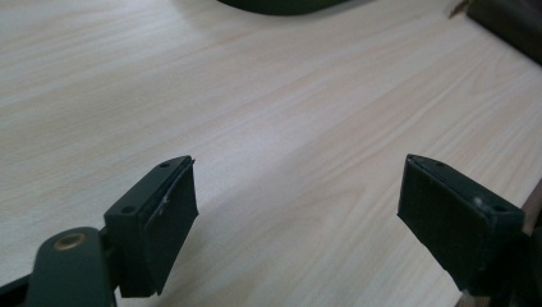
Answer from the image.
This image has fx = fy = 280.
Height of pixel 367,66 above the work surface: 0 cm
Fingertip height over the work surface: 3 cm
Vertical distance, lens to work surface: 13 cm
